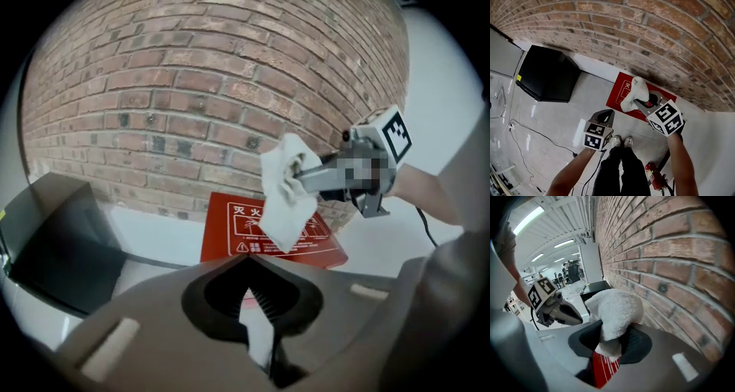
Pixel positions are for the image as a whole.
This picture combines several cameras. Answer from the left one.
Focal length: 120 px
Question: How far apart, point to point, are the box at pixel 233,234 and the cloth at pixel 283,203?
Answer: Roughly 4.1 inches

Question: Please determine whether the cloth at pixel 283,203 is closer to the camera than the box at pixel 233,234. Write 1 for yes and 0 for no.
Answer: 1

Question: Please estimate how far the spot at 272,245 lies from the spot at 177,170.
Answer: Roughly 12.8 inches

